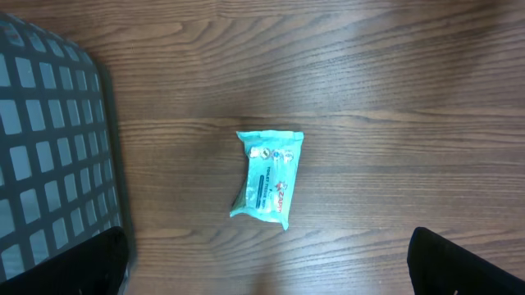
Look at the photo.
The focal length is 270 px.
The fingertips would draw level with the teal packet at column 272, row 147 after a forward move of 237 millimetres.
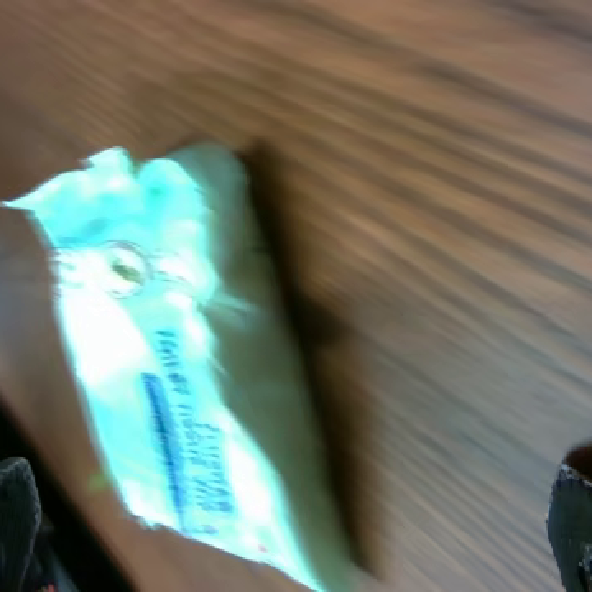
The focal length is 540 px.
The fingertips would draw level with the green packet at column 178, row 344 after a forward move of 34 millimetres.
